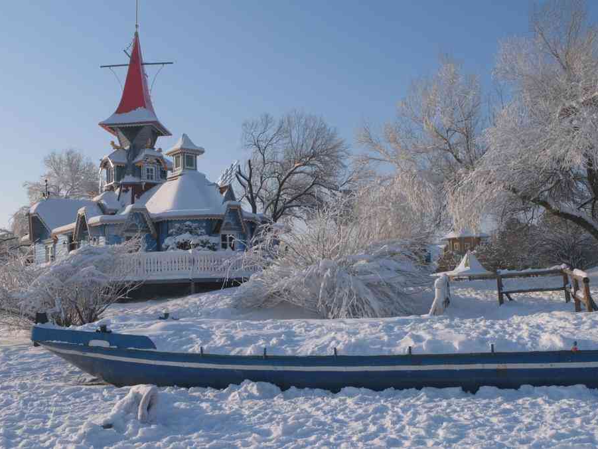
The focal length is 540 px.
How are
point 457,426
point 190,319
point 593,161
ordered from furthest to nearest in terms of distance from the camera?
point 593,161 > point 190,319 > point 457,426

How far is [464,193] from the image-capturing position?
1640cm

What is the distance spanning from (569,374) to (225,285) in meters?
15.4

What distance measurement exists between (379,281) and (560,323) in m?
5.05

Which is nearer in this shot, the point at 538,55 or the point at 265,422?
the point at 265,422

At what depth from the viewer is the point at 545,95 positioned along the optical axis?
15.9 metres

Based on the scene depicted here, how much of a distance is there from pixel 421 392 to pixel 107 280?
9176 mm

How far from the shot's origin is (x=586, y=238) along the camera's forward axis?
30.5 m

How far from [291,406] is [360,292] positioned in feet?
18.4

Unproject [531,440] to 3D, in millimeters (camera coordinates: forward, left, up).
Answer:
(5339, -2317, -2149)

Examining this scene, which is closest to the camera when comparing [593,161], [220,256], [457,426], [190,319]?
[457,426]

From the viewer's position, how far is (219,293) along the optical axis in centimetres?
1759

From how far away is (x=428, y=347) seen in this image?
750 cm

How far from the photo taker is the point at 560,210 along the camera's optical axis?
16.7 m

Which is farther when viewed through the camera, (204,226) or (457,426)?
(204,226)

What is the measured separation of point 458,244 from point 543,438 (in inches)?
796

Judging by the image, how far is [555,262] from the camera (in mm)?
31405

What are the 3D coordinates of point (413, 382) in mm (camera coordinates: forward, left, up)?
(7301, -1554, -2132)

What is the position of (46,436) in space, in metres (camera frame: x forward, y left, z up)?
(6.18, 2.80, -2.36)

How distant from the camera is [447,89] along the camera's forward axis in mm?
19065

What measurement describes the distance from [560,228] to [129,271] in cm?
2364

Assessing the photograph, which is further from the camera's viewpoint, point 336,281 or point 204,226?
point 204,226

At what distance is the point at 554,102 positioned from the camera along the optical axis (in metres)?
15.5
